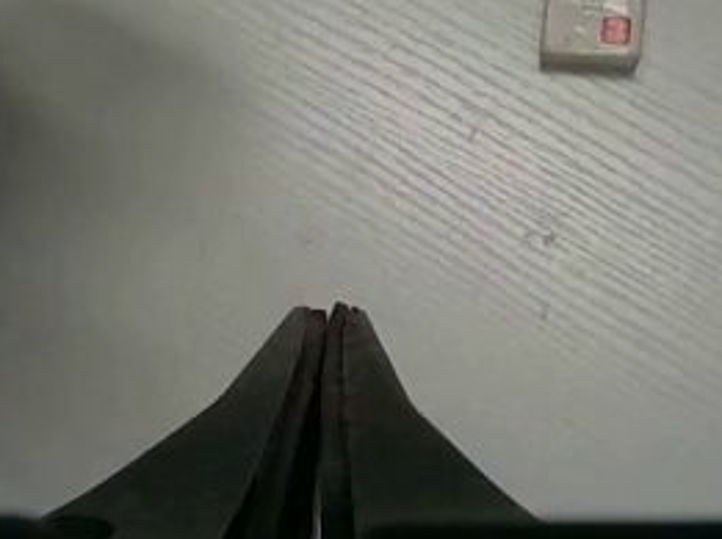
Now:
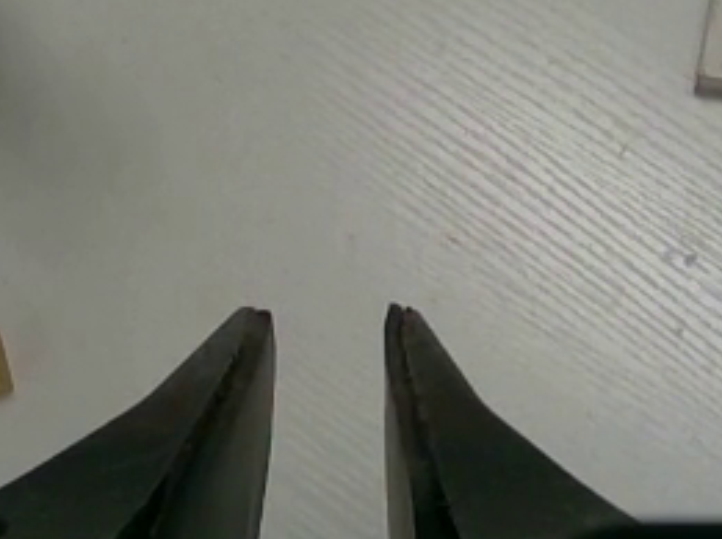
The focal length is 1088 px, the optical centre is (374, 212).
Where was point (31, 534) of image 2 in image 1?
on the gripper
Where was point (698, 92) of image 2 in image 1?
[544, 67]
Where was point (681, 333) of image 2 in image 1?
[546, 315]
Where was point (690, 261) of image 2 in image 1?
[549, 241]
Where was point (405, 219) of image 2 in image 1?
[256, 224]
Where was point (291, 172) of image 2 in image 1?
[133, 184]
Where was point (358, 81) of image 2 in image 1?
[194, 81]
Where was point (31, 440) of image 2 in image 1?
out of view
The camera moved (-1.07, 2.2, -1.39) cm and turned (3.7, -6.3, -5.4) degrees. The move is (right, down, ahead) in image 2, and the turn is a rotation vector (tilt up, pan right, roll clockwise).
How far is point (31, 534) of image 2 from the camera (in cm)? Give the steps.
Same point in image 1: it moves with the camera, so can't triangulate
Estimated depth: about 7.3 cm
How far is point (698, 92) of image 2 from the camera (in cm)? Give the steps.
Same point in image 1: (544, 67)
Lens distortion: small
Corrected for the turn = (544, 67) rotated by (-3.7, 6.3, 5.4) degrees = (678, 158)
Disparity in y = 158 - 92 = 66 px
Pixels from centre = 158 - 212 = -54 px
Depth = (focal length * move down - pixels from centre * move ahead) / disparity = (1088 * 2.2 - (-54) * (-1.39)) / 66 = (2393.6 - 75.06) / 66 = 2318.54 / 66 = 35.1 cm
